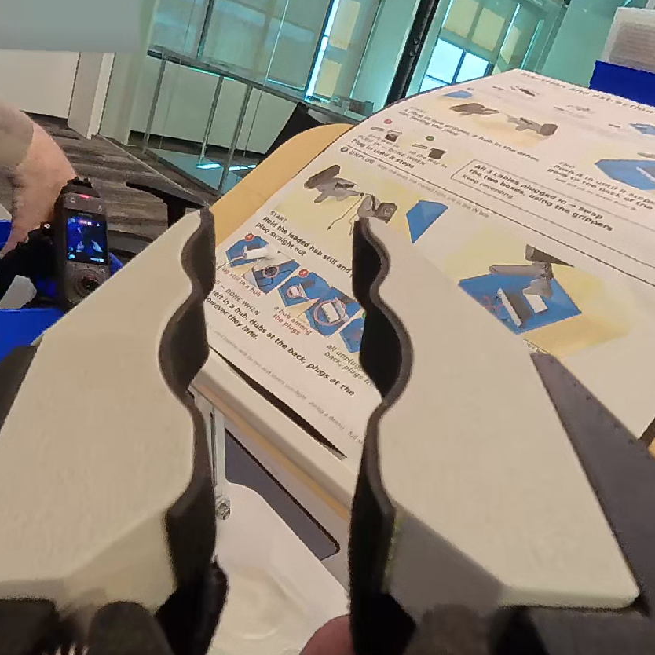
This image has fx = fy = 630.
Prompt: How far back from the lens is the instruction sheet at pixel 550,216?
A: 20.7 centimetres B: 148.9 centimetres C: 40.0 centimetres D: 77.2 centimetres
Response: C

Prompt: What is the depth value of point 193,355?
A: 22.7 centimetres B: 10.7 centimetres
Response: B

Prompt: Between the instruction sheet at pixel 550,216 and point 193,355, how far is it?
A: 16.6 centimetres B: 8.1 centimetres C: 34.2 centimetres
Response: C

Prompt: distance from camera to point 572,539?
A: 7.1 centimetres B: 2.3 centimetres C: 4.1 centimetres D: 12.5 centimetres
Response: A

